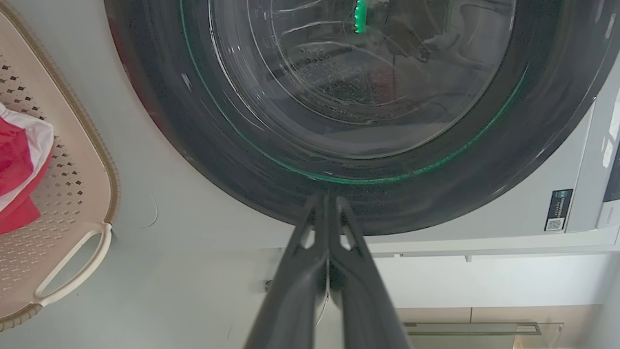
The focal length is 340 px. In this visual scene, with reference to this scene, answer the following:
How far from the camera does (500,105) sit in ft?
1.147

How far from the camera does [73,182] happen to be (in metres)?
0.401

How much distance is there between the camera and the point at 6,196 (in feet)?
1.125

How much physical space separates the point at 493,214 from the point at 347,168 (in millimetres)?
207

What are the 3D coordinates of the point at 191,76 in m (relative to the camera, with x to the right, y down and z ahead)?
(-0.128, -0.107, 0.373)

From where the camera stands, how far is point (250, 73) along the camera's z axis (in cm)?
40.3

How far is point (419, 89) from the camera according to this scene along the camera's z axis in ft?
1.255

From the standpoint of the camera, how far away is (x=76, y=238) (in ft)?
1.252

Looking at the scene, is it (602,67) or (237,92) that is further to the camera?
(237,92)

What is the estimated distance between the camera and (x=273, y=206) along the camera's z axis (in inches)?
16.65

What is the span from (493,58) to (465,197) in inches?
6.17

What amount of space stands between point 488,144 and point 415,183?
9.1 centimetres

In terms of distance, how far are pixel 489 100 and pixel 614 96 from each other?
0.502 feet

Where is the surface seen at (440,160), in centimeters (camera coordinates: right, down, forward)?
(15.2, -1.6, 37.9)

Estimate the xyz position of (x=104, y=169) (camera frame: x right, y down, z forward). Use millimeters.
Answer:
(-237, -5, 402)

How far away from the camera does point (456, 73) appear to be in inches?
14.40

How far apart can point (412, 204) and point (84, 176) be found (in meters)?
0.386

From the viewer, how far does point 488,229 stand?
43.5cm

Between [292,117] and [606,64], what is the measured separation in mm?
331
